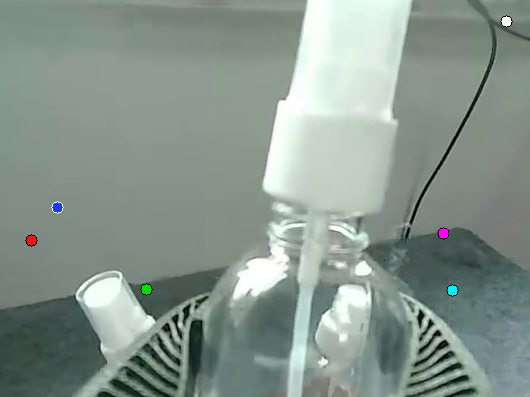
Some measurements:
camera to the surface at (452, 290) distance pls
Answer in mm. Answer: 459
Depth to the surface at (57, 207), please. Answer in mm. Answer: 410
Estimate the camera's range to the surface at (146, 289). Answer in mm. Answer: 451
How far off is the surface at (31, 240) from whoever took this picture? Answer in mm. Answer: 411
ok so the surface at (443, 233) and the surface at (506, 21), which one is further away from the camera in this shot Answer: surface at (443, 233)
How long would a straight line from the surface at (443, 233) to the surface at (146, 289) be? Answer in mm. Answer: 334
